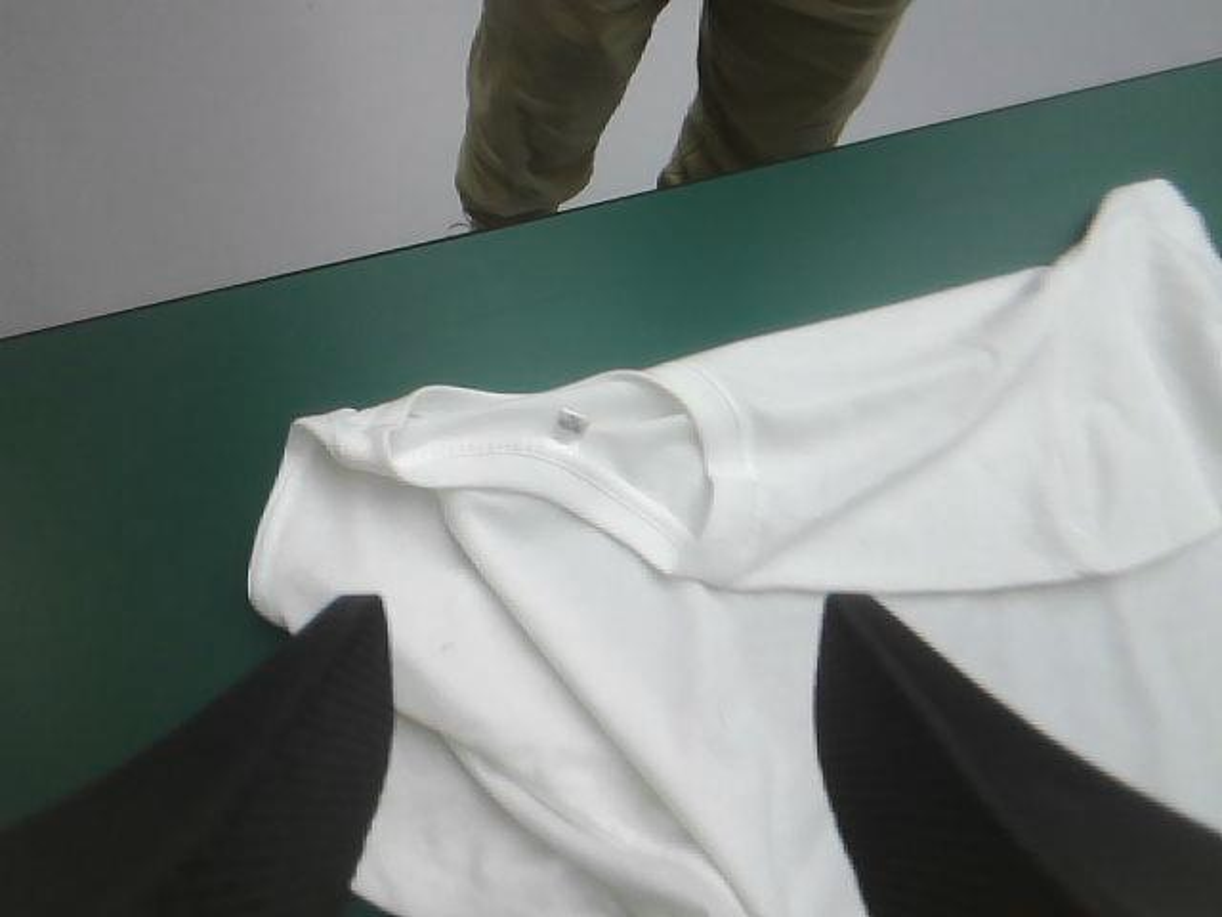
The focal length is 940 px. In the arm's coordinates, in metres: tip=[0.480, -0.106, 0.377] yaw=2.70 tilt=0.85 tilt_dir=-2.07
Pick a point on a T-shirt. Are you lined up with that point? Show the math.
T-shirt: pixel (900, 495)
Where the gripper would land if it went straight down: (573, 834)
Gap right in the picture ≈ 0.157 m
Gap up in the picture ≈ 0.142 m
Picture right, in the arm's axes = (cos(yaw), sin(yaw)) = (cos(2.70), sin(2.70)) = (-0.904, 0.427)
Picture up, in the arm's axes = (-sin(yaw), cos(yaw)) = (-0.427, -0.904)
Move = gap right * picture right + gap up * picture up = 0.157 * (-0.904, 0.427) + 0.142 * (-0.427, -0.904) = (-0.203, -0.061) m
Target = tip + move = (0.480, -0.106) + (-0.203, -0.061) = (0.277, -0.167) m
Distance to move = sqrt((-0.203)^2 + (-0.061)^2) = 0.212 m
Lined up (within 0.02 m)? 0.212 >= 0.02, so no
